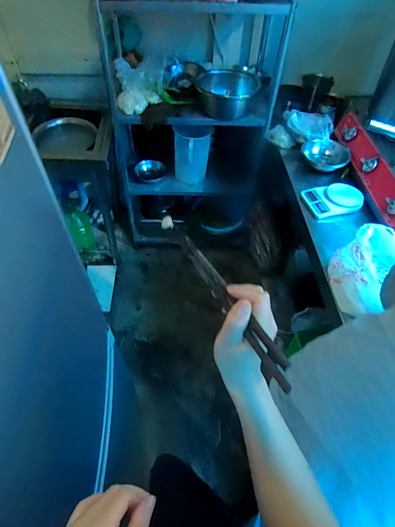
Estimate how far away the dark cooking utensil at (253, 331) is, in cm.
34.9
